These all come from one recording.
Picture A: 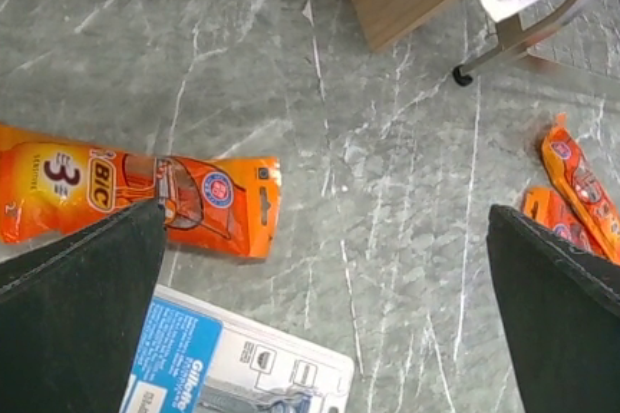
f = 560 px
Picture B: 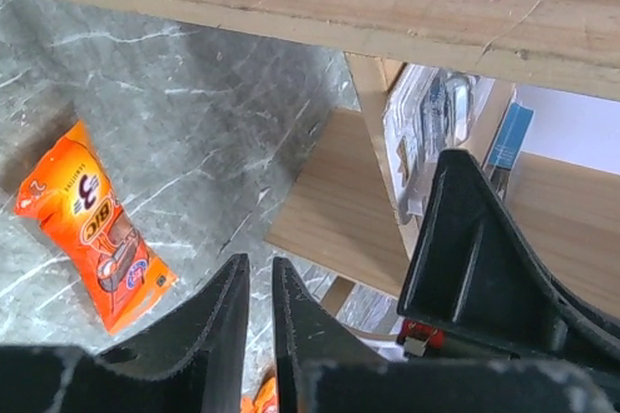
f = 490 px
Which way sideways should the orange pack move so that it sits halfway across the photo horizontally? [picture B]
Right.
